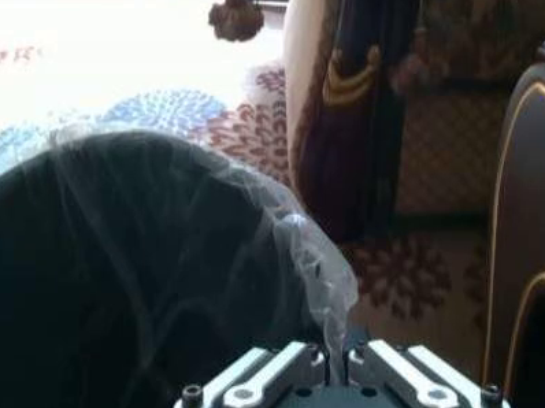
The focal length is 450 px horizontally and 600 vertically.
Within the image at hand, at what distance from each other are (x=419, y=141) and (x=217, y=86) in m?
0.88

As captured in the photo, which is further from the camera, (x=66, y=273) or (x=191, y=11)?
(x=191, y=11)

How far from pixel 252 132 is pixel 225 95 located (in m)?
0.26

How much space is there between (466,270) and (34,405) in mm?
806

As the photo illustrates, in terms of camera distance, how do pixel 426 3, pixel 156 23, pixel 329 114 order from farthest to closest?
pixel 156 23
pixel 329 114
pixel 426 3

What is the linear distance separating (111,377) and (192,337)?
50 millimetres

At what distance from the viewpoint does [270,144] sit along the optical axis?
4.097 feet

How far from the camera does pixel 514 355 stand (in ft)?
1.30

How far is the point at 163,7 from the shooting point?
2385 millimetres

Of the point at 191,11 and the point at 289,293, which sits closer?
the point at 289,293

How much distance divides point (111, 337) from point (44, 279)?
43 millimetres

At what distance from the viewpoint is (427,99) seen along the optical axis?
80.6 cm

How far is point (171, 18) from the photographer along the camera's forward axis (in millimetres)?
2229

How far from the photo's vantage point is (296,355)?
16.6 cm

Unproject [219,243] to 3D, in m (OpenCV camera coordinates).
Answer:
(-0.028, 0.016, 0.249)

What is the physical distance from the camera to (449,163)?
0.87m

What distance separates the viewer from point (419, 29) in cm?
75.0

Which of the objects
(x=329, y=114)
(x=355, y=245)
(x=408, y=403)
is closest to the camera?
(x=408, y=403)

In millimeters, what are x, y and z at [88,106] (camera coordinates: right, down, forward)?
(-571, -230, 1435)

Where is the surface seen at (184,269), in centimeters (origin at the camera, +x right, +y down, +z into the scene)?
(-4.9, 2.7, 25.6)

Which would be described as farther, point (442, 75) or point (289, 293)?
point (442, 75)

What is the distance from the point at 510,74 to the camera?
0.75 meters

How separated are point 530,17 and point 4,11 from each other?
2.38 meters
